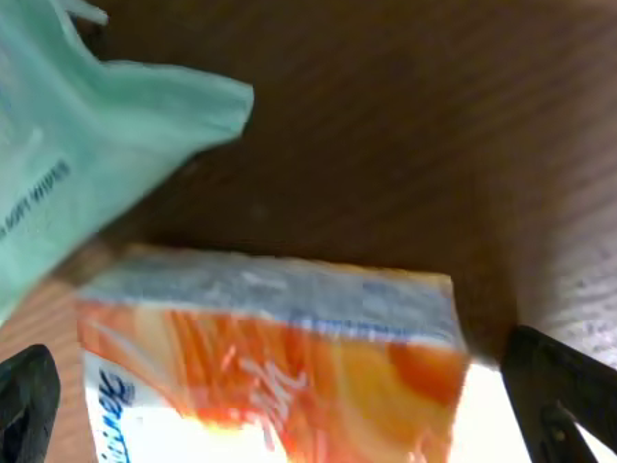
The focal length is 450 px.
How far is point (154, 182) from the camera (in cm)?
8.0
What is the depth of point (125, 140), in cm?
7.1
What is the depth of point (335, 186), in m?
0.094
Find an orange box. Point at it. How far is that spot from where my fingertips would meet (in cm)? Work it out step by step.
Where the fingertips would meet: pixel (269, 377), depth ≈ 9.5 cm
Orange box: pixel (248, 340), depth ≈ 7.7 cm
Forward = object depth - fingertip depth = 7.7 - 9.5 = -1.8 cm
Right of the fingertips ≈ -0.4 cm
Down from the fingertips ≈ -1.3 cm
Total distance = sqrt(forward^2 + right^2 + down^2) = sqrt((-1.8)^2 + (-0.4)^2 + (-1.3)^2) = 2.3 cm
